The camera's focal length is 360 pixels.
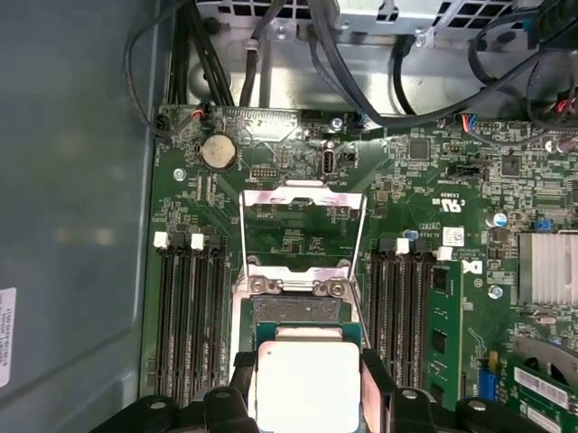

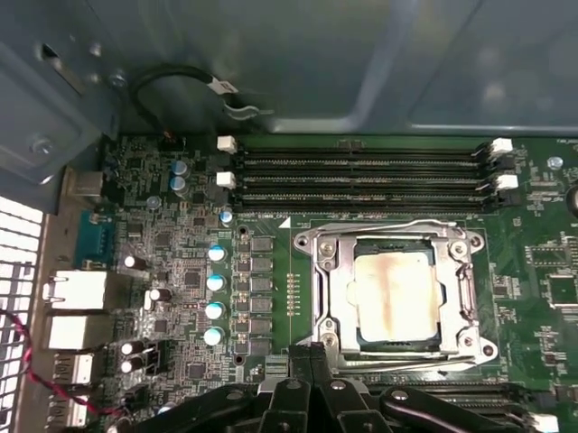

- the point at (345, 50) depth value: 14.4 centimeters.
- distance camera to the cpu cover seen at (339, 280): 18.2 centimeters.
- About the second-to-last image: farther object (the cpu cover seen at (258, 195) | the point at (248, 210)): The point at (248, 210).
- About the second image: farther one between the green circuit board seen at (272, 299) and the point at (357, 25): The green circuit board seen at (272, 299).
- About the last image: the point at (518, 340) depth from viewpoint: 18.3 centimeters.
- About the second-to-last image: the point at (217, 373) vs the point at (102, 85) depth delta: 4.9 centimeters.
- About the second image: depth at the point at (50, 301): 15.5 centimeters.
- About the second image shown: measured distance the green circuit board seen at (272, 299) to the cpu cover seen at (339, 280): 3.5 centimeters.
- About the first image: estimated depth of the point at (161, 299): 20.9 centimeters.
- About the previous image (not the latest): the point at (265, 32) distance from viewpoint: 23.6 centimeters.
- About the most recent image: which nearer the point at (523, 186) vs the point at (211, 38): The point at (211, 38).
